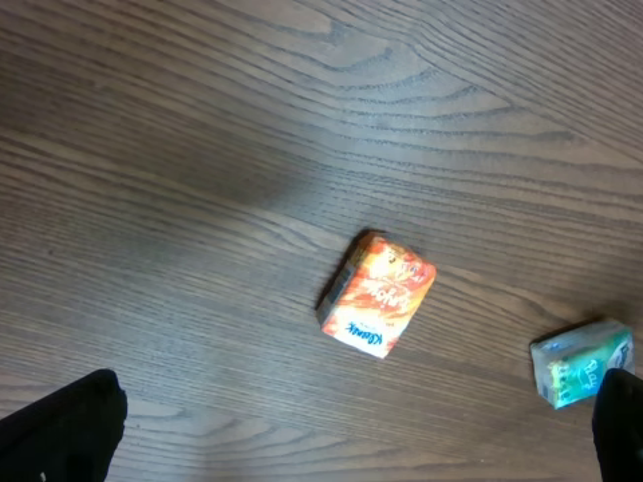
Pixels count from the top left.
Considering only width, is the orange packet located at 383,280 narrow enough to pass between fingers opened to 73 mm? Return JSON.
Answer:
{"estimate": true}
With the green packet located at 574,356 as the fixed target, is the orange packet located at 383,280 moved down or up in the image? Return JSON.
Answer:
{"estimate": "down"}
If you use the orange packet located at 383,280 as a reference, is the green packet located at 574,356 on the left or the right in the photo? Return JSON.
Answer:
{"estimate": "right"}
